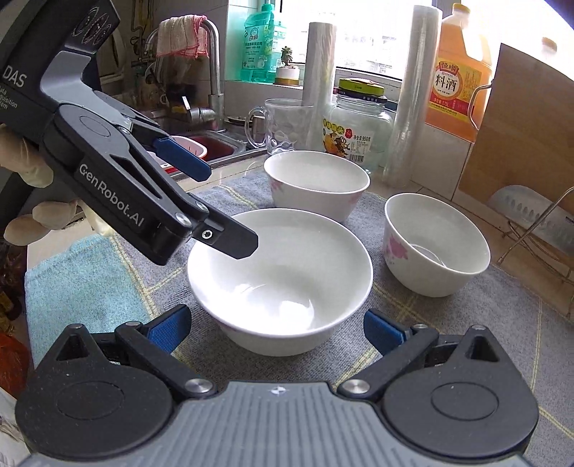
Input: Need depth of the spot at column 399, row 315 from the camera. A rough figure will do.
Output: Close to 19 cm.
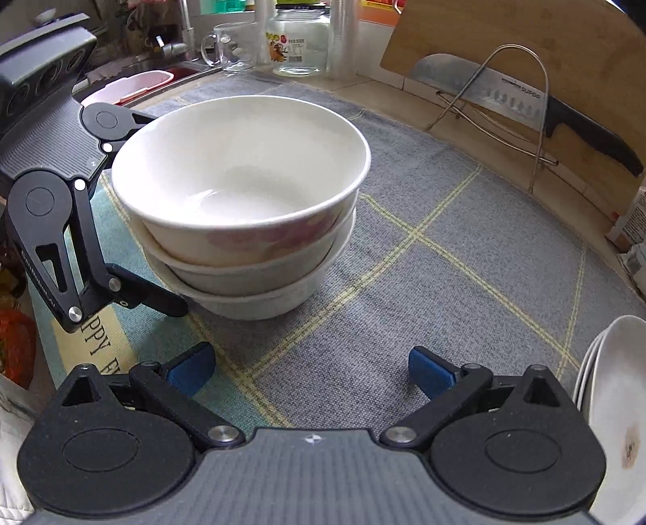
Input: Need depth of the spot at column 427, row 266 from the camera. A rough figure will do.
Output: Close to 19 cm.
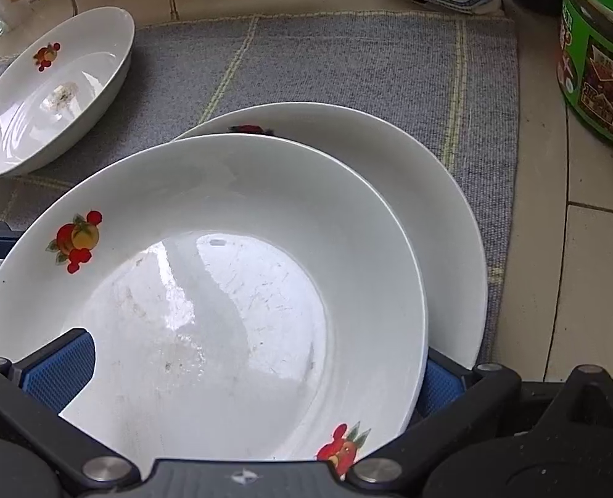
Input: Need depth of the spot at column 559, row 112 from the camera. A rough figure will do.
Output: Close to 20 cm.
